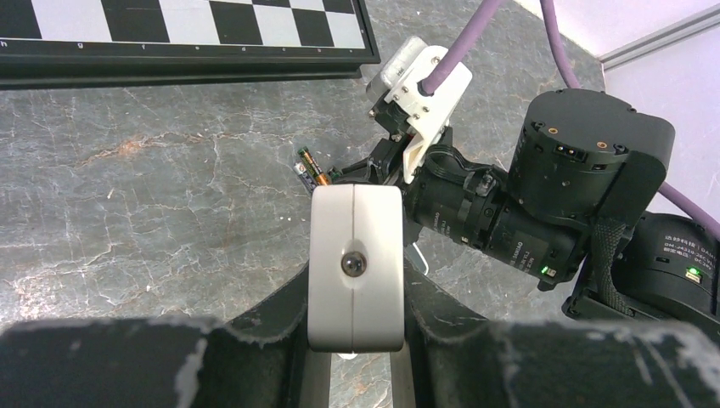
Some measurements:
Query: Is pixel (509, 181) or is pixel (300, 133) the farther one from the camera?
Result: Pixel (300, 133) is further.
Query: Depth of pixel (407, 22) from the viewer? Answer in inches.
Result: Estimated at 18.1 inches.
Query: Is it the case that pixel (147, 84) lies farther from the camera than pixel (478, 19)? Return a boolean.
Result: true
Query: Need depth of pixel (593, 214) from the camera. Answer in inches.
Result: Its depth is about 7.8 inches.
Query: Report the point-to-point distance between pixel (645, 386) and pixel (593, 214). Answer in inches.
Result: roughly 7.7 inches
